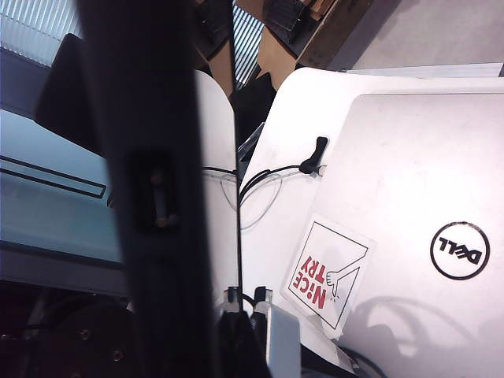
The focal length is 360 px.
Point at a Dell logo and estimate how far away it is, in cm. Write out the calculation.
Location: (462, 240)
Edges: (459, 222), (459, 279)
Apparent size = 279 - 222 = 57 px
Actual size ≈ 3.8 cm
Distance = focal length * actual size / apparent size = 360 * 3.8 / 57 = 24.0 cm
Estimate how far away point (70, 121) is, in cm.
122.9
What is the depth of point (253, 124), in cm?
194.3
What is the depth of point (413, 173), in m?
0.29
